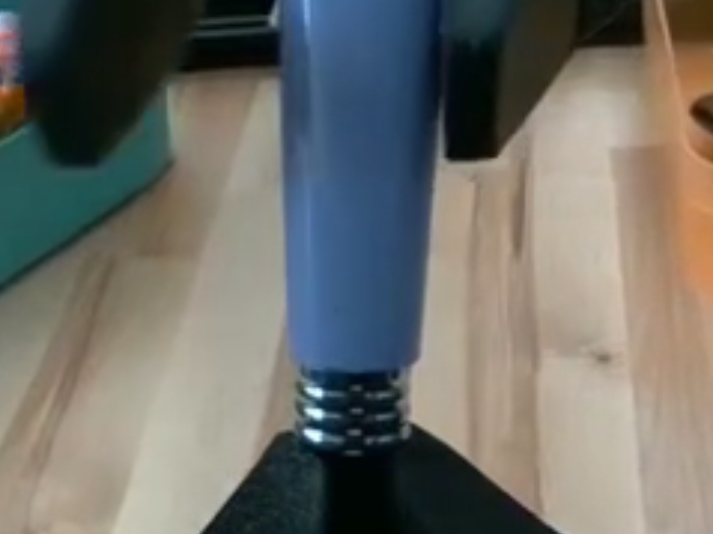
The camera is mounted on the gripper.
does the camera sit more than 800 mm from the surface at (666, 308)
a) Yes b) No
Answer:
b
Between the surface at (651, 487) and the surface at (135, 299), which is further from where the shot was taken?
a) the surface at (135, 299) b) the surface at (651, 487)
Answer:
a
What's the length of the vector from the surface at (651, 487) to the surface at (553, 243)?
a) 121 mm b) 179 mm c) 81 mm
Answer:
a
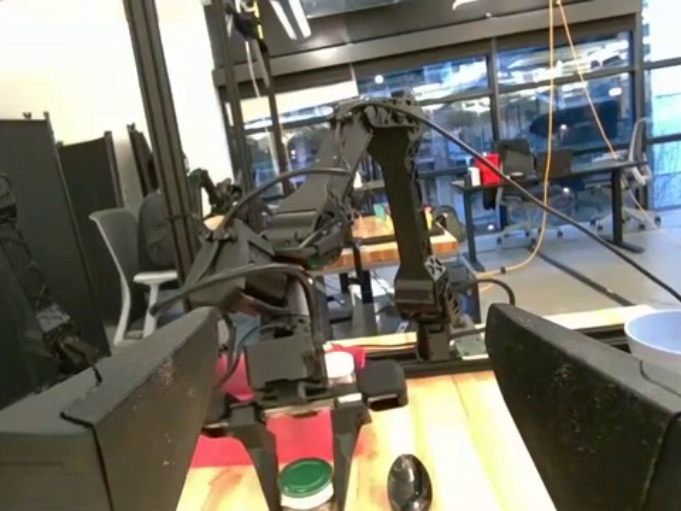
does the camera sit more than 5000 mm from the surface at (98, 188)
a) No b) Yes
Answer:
a
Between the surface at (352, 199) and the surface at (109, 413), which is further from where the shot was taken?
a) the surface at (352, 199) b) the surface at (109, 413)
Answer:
a
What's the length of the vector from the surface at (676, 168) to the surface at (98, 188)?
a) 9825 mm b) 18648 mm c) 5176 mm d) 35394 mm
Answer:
c
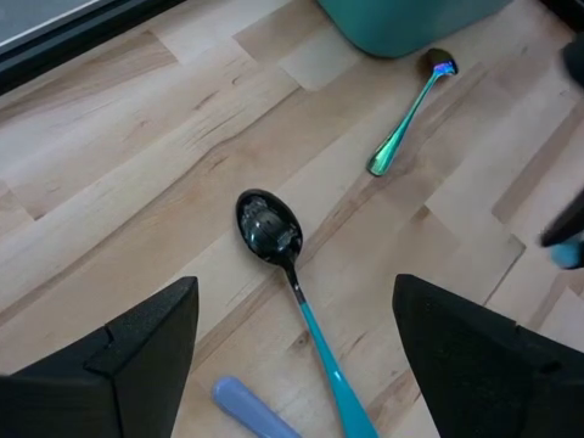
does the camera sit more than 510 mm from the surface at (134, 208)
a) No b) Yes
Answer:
a
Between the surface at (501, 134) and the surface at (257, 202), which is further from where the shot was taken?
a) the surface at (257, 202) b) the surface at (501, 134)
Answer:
b
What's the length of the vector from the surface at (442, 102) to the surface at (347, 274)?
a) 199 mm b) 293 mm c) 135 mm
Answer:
a
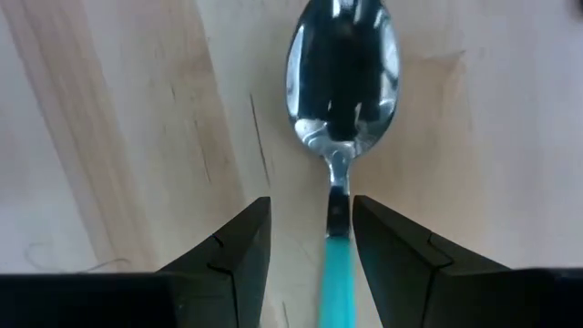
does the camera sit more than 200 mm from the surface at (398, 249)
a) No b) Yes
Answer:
a
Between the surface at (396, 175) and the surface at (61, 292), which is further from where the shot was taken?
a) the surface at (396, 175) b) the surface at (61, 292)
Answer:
a
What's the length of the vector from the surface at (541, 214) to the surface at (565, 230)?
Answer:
11 mm
